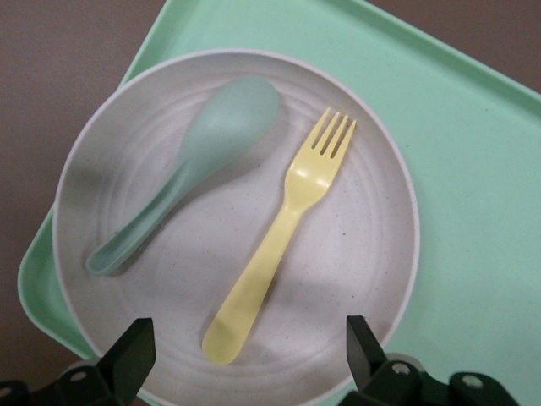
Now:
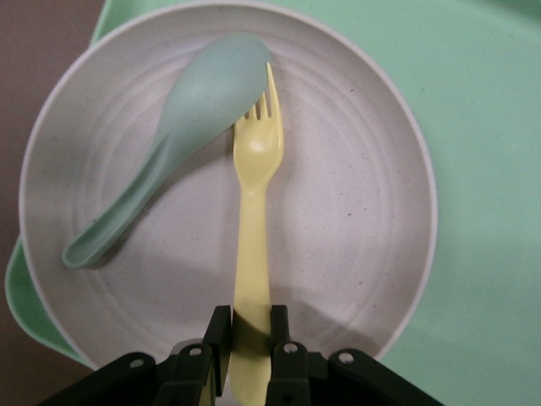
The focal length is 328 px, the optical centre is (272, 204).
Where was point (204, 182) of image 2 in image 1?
[215, 201]
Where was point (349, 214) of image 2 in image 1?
[344, 234]
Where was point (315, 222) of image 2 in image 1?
[313, 240]
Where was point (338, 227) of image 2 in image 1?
[334, 246]
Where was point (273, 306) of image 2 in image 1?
on the gripper
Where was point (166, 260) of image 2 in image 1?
[179, 271]
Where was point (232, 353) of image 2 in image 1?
moved
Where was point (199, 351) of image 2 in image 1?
on the gripper
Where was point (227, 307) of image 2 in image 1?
on the gripper
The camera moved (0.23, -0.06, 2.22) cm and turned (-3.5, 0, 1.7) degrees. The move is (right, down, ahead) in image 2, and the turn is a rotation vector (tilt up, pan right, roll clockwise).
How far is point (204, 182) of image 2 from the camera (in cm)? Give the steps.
Match in image 1: (215, 201)
Lens distortion: small
Corrected for the turn = (215, 201) rotated by (3.5, 0, -1.7) degrees = (215, 183)
Disparity in x = 215 - 204 = 11 px
Pixels from centre = 215 - 272 = -57 px
Depth = (focal length · move right - pixels from centre · move ahead) / disparity = (328 · 0.23 - (-57) · 2.22) / 11 = (75.44 - (-126.54)) / 11 = 201.98 / 11 = 18.4 cm
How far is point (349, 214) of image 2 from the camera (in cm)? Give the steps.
Match in image 1: (344, 234)
Lens distortion: small
Corrected for the turn = (344, 234) rotated by (3.5, 0, -1.7) degrees = (344, 212)
Disparity in x = 344 - 349 = -5 px, too small to triangulate
Estimated depth ≈ 17.2 cm
